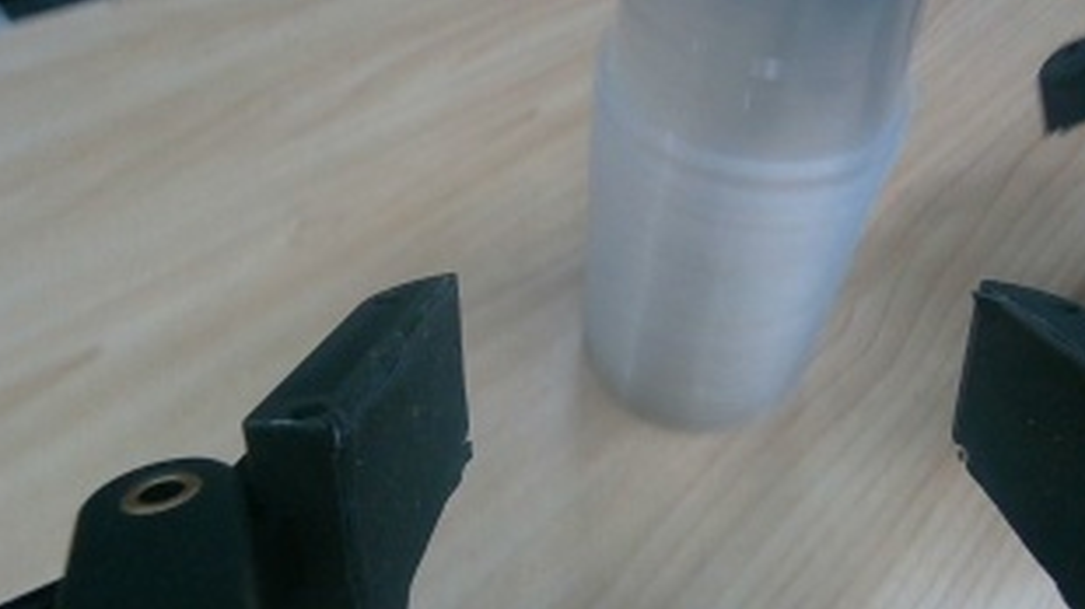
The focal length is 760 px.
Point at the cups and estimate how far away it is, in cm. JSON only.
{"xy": [743, 201], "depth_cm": 15.4}
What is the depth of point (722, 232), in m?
0.160
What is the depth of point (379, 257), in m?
0.258
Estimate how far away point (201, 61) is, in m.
0.321
